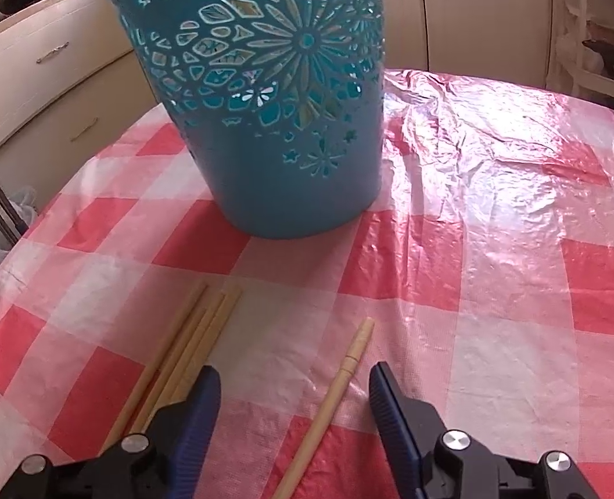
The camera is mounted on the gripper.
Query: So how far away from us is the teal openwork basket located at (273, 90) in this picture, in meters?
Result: Close to 0.12 meters.
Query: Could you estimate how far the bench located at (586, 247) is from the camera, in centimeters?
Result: Its depth is about 15 centimeters.
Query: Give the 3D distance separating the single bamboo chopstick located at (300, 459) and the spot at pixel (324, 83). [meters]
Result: Best guess: 0.14 meters.
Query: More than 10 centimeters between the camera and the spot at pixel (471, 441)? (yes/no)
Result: no
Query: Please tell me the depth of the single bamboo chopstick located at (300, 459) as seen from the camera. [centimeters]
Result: Somewhere near 11 centimeters.
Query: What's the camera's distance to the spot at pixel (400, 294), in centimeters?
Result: Close to 15 centimeters.
